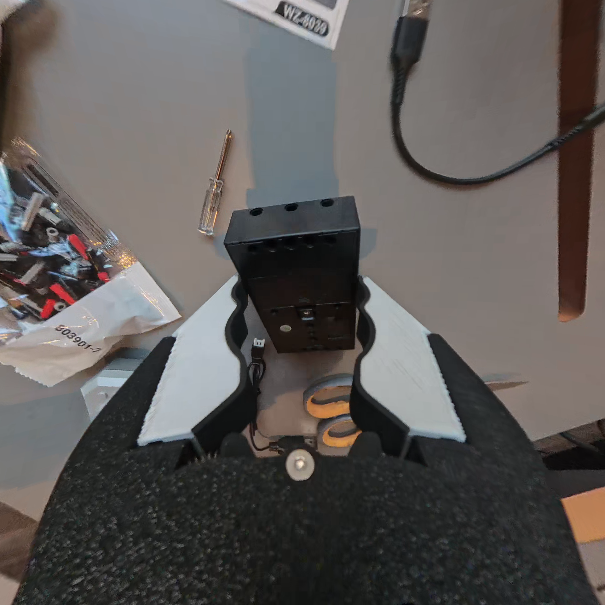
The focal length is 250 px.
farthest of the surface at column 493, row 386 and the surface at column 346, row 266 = the surface at column 493, row 386
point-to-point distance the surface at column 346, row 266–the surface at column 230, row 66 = 122 mm
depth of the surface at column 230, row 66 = 132 mm
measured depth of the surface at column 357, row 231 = 99 mm
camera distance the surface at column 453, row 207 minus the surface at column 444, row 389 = 97 mm
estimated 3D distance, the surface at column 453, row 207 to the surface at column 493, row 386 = 179 mm
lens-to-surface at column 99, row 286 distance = 168 mm
